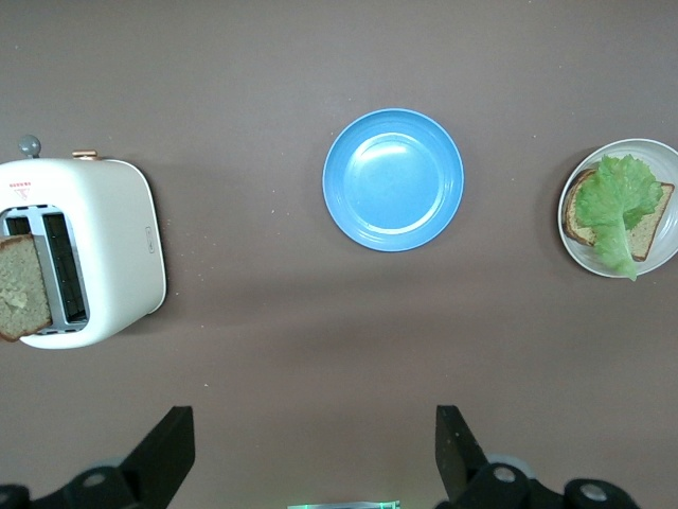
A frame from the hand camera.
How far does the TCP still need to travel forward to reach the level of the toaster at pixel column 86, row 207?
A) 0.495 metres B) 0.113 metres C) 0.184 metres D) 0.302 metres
D
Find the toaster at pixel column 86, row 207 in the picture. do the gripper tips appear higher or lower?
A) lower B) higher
A
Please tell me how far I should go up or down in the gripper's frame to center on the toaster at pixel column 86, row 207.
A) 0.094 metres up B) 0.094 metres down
A
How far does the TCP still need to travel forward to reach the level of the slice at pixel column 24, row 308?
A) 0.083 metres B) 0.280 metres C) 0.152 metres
B
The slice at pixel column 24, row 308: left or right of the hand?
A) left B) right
A
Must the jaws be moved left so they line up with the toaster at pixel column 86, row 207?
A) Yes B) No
A
